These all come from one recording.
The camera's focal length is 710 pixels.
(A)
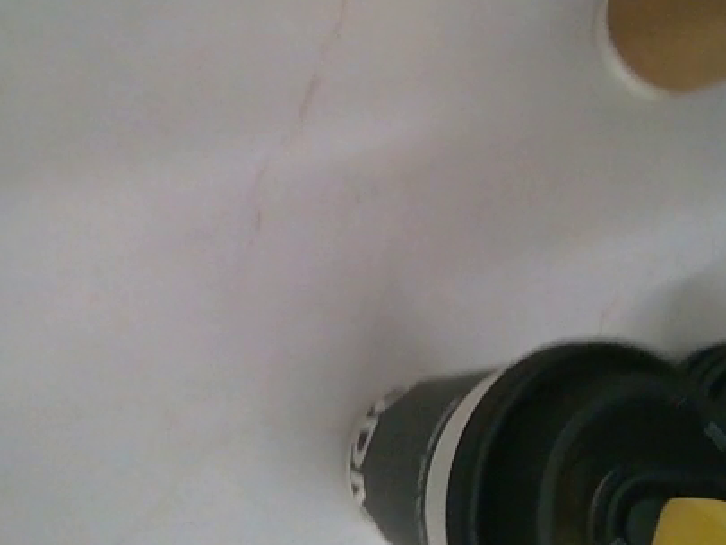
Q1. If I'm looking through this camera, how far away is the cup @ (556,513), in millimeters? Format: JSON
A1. {"answer_mm": 161}

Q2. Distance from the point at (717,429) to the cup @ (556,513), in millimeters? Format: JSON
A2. {"answer_mm": 50}

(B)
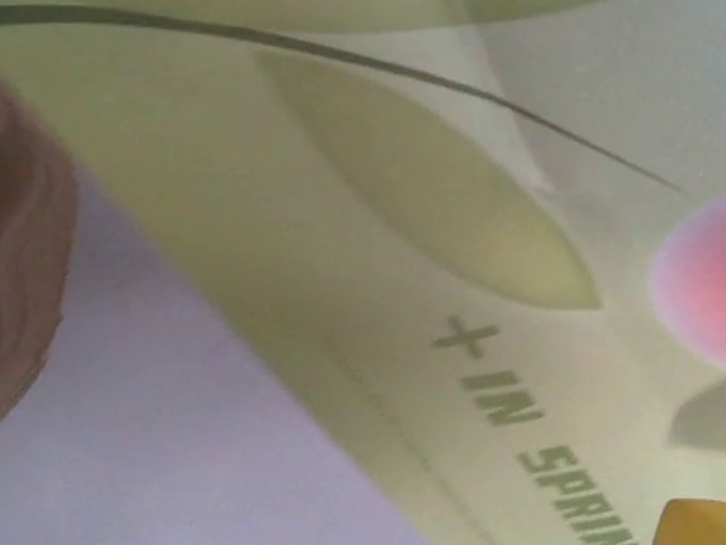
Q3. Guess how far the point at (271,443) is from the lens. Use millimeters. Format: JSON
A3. {"answer_mm": 290}

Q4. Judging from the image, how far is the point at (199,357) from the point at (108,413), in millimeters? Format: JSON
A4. {"answer_mm": 43}

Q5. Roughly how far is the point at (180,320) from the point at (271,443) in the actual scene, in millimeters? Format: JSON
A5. {"answer_mm": 64}

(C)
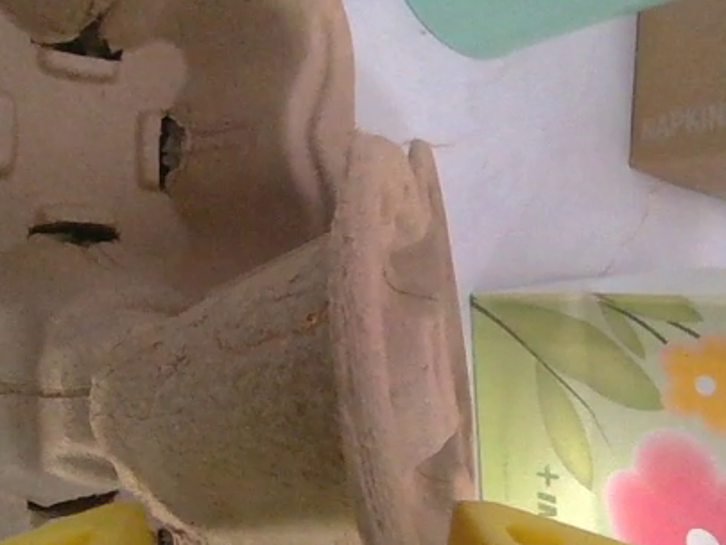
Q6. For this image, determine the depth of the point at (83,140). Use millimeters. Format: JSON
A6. {"answer_mm": 165}

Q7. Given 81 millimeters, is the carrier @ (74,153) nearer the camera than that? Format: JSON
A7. {"answer": false}

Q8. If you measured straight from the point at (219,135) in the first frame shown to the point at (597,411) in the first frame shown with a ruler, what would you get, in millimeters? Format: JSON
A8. {"answer_mm": 178}

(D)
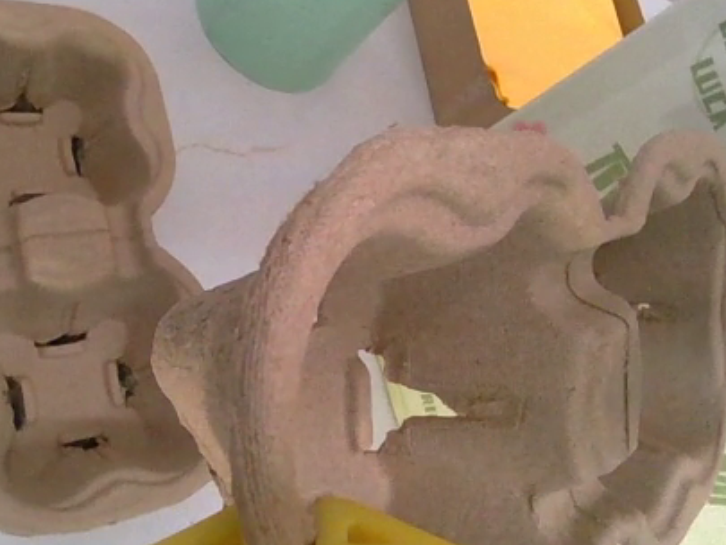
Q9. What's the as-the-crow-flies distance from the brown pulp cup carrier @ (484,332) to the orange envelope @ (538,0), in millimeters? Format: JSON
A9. {"answer_mm": 487}

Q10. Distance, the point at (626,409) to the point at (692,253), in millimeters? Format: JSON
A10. {"answer_mm": 39}

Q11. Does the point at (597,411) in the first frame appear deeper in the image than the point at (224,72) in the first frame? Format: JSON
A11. {"answer": false}

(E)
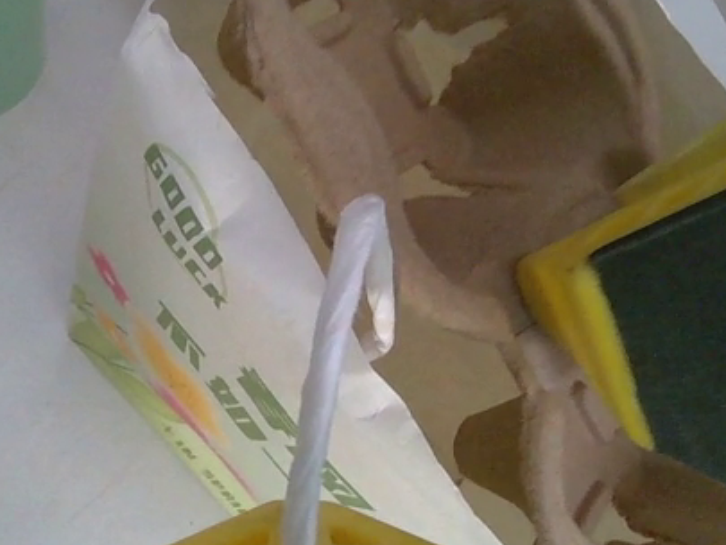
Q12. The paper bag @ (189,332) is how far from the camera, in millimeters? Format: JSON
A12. {"answer_mm": 195}

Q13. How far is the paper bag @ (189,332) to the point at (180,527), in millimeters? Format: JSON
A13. {"answer_mm": 186}

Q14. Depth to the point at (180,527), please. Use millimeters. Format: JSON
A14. {"answer_mm": 340}

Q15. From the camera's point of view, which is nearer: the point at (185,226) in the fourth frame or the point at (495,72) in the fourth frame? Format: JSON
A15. {"answer": "point at (185,226) in the fourth frame"}

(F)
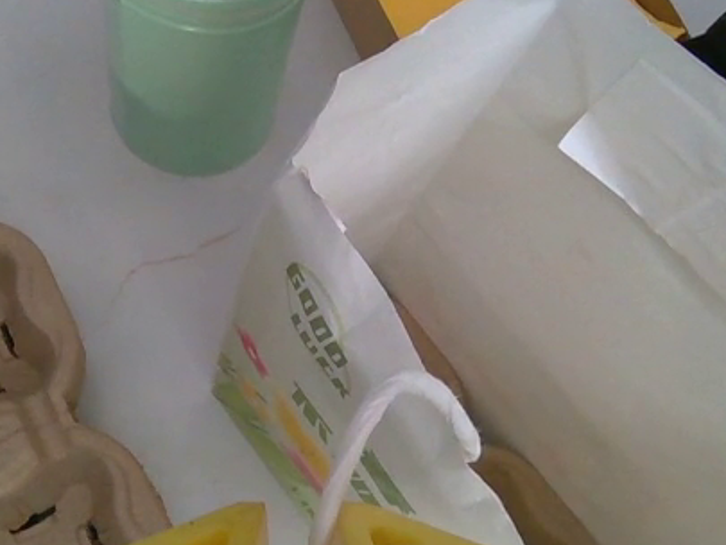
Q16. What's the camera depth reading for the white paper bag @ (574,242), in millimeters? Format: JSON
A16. {"answer_mm": 271}

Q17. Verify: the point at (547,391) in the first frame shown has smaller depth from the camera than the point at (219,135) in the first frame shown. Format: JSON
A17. {"answer": true}

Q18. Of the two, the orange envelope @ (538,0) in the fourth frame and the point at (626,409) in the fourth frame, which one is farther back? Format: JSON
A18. {"answer": "orange envelope @ (538,0) in the fourth frame"}

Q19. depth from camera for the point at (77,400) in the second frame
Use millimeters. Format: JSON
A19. {"answer_mm": 257}

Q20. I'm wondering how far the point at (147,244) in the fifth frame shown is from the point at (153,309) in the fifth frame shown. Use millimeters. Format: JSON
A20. {"answer_mm": 32}

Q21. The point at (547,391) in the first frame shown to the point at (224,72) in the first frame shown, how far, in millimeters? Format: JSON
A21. {"answer_mm": 182}

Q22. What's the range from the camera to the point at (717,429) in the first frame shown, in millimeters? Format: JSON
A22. {"answer_mm": 181}

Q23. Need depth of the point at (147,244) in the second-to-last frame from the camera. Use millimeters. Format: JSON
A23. {"answer_mm": 183}

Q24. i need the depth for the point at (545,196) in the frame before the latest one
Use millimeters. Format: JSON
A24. {"answer_mm": 152}

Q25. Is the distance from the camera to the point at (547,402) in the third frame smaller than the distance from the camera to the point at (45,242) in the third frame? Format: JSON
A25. {"answer": false}

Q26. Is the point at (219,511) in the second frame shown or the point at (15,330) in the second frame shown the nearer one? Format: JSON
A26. {"answer": "point at (15,330) in the second frame shown"}

